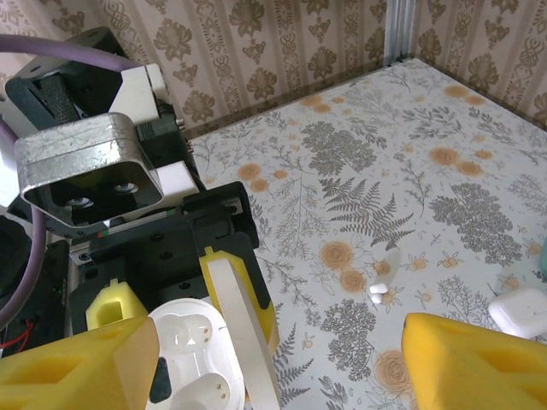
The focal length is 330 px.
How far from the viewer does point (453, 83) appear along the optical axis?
625 millimetres

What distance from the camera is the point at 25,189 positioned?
0.109 meters

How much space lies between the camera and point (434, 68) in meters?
0.667

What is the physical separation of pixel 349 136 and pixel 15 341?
55.6cm

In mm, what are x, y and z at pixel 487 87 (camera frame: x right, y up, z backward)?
(381, 211, -594)

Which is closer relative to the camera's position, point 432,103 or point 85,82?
point 85,82

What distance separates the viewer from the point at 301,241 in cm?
44.8

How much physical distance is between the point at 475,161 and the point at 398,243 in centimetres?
18.9

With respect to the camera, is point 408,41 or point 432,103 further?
point 408,41

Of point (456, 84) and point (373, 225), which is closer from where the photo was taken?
point (373, 225)

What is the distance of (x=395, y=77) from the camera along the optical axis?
2.202 ft

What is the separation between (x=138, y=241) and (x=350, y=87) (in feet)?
2.004

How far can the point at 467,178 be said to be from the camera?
0.468 meters

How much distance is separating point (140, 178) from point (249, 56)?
23.92 inches

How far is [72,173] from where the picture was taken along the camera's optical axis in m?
0.111

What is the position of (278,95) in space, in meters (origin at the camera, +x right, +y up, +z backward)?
(0.005, 0.244, -0.742)

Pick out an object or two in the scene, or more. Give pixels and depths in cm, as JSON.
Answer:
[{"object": "small white box", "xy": [521, 310], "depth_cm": 32.3}, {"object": "case", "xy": [184, 360], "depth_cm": 12.9}]

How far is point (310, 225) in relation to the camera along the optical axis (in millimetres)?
463
